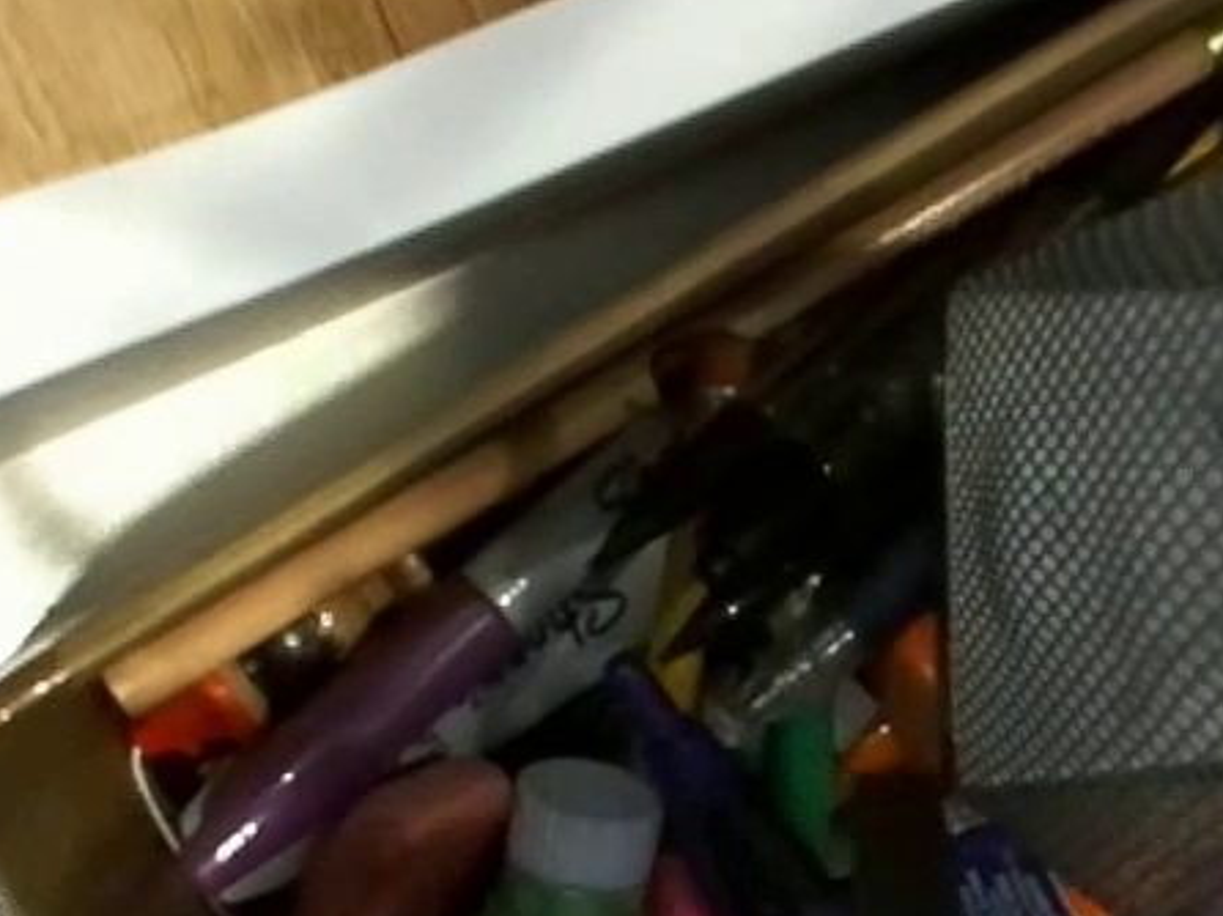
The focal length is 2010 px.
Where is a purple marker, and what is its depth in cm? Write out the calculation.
Location: (445, 640)
Opposite edges: (189, 873), (670, 435)
Size in pixels = sqrt((670 - 189)**2 + (873 - 435)**2) = 651 px
Real size ~ 8.3 cm
Distance from the camera = focal length * real size / size in pixels = 2010 * 8.3 / 651 = 25.6 cm
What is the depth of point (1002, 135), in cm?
24.9
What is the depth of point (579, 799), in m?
0.257
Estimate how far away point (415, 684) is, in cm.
24.9
